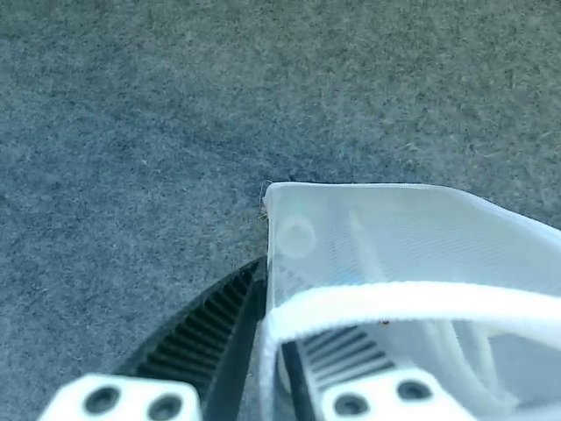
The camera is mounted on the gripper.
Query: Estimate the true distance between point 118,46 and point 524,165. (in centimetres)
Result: 32.4 cm
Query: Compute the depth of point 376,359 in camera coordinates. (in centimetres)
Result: 8.6 cm
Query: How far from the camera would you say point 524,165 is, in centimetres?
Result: 29.3 cm
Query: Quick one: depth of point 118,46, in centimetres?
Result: 31.4 cm
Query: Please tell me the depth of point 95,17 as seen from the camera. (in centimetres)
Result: 32.0 cm
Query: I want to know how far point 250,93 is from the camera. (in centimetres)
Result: 30.6 cm
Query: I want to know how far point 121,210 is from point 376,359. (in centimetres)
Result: 24.1 cm
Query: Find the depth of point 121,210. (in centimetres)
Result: 28.3 cm
